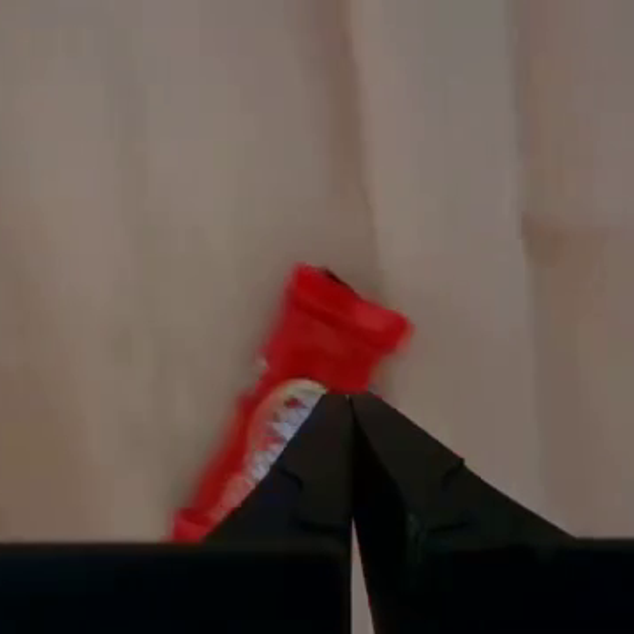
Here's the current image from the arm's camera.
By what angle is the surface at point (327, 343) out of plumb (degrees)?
86 deg.
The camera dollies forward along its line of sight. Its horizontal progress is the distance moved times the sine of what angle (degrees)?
7 deg.
